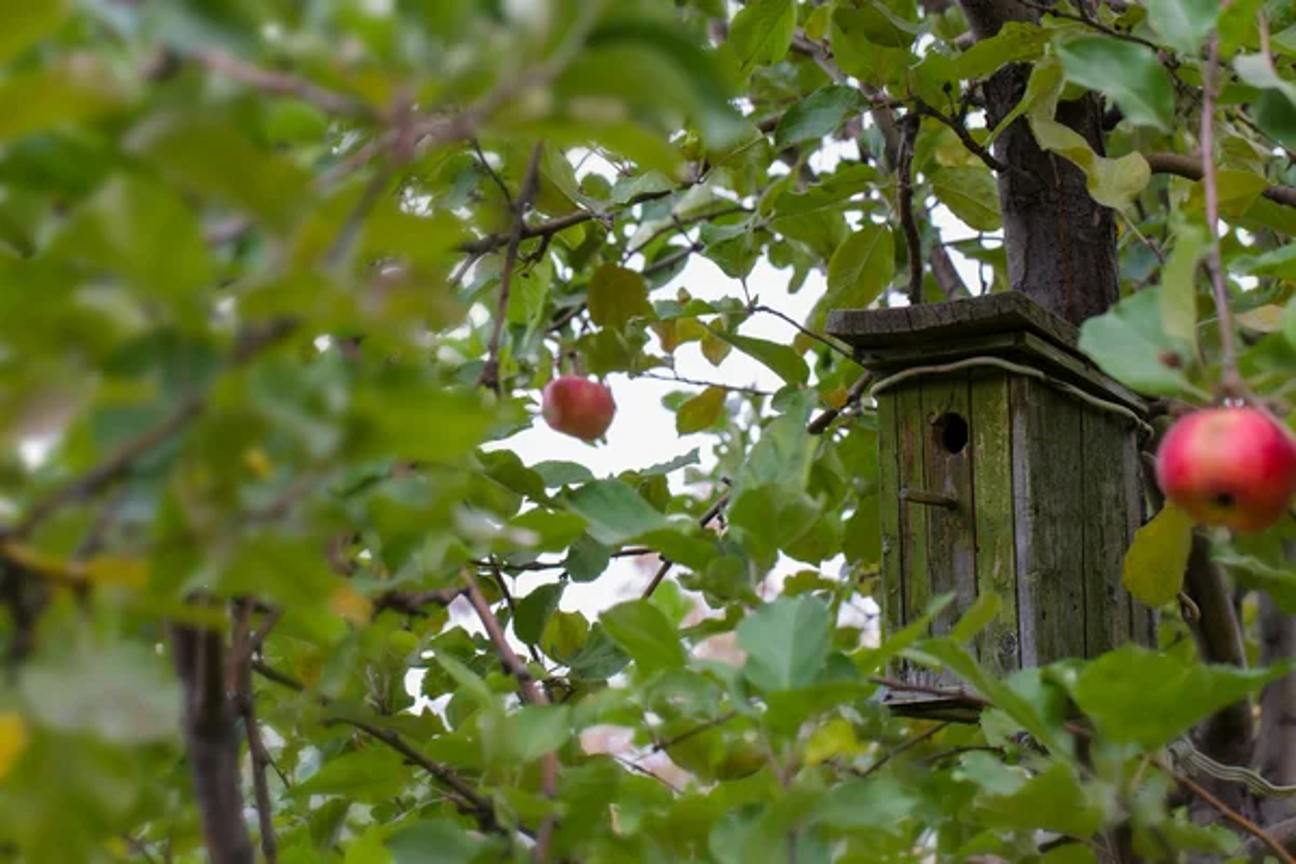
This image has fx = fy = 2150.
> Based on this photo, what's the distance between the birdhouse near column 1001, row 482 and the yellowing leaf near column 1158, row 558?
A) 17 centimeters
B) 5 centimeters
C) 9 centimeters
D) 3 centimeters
A) 17 centimeters
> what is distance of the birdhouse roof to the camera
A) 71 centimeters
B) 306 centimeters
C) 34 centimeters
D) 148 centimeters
D) 148 centimeters
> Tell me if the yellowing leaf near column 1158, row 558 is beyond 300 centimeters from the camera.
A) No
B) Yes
A) No
